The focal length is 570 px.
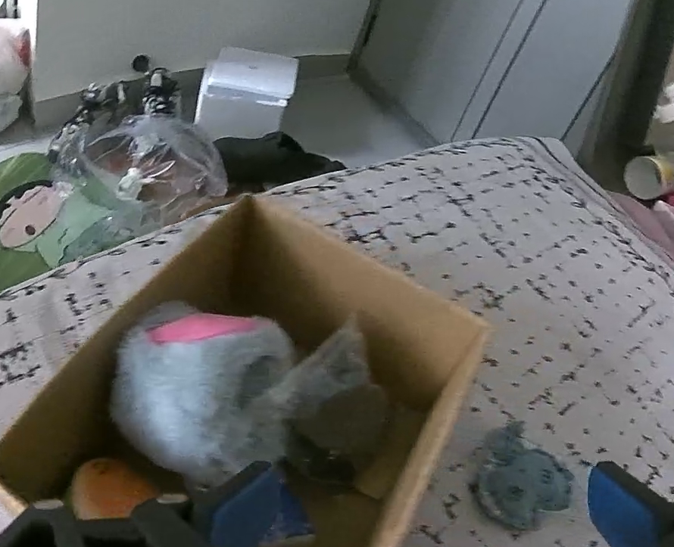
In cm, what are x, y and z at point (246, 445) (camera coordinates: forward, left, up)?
(24.0, 4.2, -7.5)

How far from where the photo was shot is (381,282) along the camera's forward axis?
0.293 meters

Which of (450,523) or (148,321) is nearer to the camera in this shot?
(148,321)

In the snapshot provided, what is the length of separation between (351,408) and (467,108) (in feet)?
3.945

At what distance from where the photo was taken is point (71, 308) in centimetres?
33.3

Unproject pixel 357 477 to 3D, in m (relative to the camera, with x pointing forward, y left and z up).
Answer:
(0.296, -0.009, -0.111)

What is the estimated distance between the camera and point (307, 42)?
1473mm

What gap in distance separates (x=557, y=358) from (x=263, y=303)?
222 mm

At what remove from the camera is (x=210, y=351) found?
0.232 meters

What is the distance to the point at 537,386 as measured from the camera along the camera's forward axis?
14.91 inches

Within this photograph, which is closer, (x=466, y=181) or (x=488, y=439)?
(x=488, y=439)

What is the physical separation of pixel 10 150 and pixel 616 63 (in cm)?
116.5

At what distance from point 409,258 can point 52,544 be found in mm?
374

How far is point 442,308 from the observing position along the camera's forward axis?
0.282m

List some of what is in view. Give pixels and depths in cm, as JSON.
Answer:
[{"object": "grey plush", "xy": [192, 391], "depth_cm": 22.4}]

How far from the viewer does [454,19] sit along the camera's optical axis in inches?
50.59

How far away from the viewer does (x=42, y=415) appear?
0.206 m

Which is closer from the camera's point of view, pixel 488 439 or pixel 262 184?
pixel 488 439
